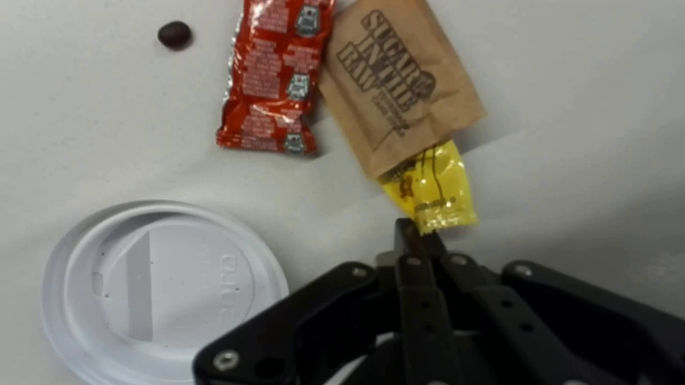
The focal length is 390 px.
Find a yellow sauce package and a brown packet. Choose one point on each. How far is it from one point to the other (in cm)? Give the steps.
Yellow sauce package: at (424, 183), depth ≈ 15.1 cm
Brown packet: at (396, 87), depth ≈ 14.3 cm
Offset in the image plane ≈ 3.7 cm
Depth offset = 15.1 − 14.3 = 0.8 cm
Distance = √(offset in the image plane² + depth offset²) = √(3.7² + 0.8²) = 3.8 cm
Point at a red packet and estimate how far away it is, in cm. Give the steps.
Position in the image: (286, 25)
Opposite edges: (232, 67), (318, 78)
Apparent span = √((318 − 232)² + (78 − 67)²) = 87 px
Real span ≈ 3.1 cm
Depth = focal length × real span ÷ apparent span = 390 × 3.1 ÷ 87 = 13.9 cm
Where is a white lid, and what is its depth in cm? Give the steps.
Position in the image: (162, 271)
Opposite edges: (68, 365), (226, 217)
Apparent span = √((226 − 68)² + (365 − 217)²) = 216 px
Real span ≈ 8.8 cm
Depth = focal length × real span ÷ apparent span = 390 × 8.8 ÷ 216 = 15.9 cm
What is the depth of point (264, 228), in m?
0.170
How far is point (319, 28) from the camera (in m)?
0.141
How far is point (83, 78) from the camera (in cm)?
14.6
